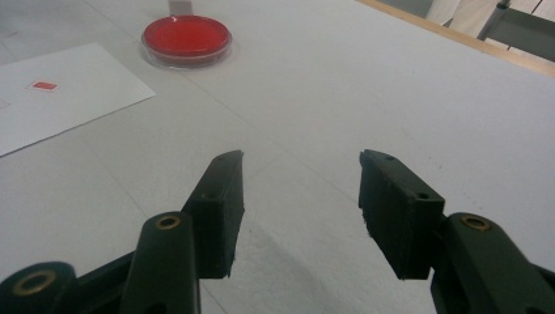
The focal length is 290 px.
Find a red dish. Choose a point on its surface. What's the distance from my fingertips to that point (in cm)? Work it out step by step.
Where the fingertips would meet: pixel (299, 173), depth ≈ 11.2 cm
Red dish: pixel (187, 39), depth ≈ 25.4 cm
Forward = object depth - fingertip depth = 25.4 - 11.2 = 14.2 cm
Right of the fingertips ≈ -8.9 cm
Down from the fingertips ≈ -11.1 cm
Straight-line distance = √(forward² + right² + down²) = √(14.2² + (-8.9)² + (-11.1)²) = 20.1 cm
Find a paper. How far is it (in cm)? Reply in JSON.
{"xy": [64, 88], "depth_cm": 21.2}
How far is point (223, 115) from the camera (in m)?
0.209
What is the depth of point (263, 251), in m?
0.144
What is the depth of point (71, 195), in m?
0.153
